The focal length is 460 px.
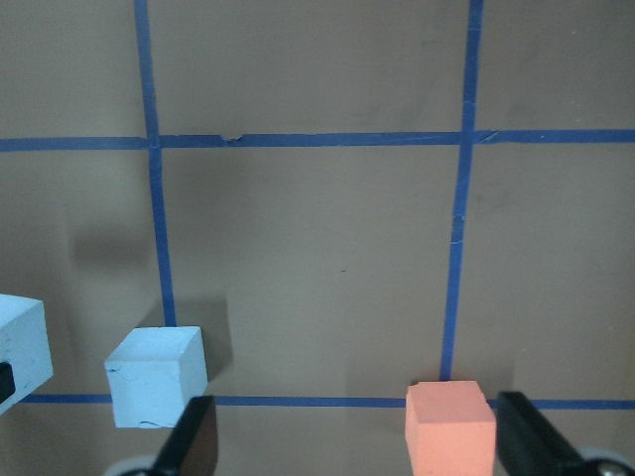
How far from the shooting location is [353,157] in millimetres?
362

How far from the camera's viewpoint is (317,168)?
1.200 ft

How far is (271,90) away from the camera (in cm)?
35.1

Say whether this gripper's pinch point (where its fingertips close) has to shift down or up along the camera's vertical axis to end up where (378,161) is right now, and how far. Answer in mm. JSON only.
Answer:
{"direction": "up", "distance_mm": 118}

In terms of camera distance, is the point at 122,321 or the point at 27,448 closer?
the point at 122,321

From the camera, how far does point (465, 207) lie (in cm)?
37.0

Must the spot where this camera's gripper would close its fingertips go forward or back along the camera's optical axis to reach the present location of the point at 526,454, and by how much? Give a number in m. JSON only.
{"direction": "back", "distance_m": 0.037}

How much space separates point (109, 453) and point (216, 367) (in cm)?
15.2

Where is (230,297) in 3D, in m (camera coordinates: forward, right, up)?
(0.402, -0.077, -0.052)

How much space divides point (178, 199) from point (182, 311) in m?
0.101

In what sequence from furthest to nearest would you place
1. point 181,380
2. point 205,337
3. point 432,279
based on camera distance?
point 205,337
point 432,279
point 181,380

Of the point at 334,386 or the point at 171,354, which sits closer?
the point at 171,354

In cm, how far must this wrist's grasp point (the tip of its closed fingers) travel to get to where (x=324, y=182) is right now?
23.3

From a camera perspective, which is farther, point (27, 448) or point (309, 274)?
point (27, 448)

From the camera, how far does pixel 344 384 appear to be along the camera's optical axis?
1.381 feet

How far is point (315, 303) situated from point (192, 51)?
224 millimetres

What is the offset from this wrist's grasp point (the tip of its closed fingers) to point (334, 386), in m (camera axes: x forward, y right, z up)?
(0.262, 0.002, -0.078)

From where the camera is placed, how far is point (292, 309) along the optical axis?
402 millimetres

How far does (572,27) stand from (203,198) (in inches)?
11.99

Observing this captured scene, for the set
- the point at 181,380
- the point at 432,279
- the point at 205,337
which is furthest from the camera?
the point at 205,337

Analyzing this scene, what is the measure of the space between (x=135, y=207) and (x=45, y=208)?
0.077 m

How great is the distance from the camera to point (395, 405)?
425mm

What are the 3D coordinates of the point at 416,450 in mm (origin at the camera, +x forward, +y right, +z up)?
(371, 78, -171)

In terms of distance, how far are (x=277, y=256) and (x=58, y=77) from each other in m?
0.219

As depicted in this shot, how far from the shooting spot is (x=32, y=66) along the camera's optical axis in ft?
1.156

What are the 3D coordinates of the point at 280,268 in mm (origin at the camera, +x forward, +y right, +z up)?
(392, -33, -26)

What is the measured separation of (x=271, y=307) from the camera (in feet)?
1.321
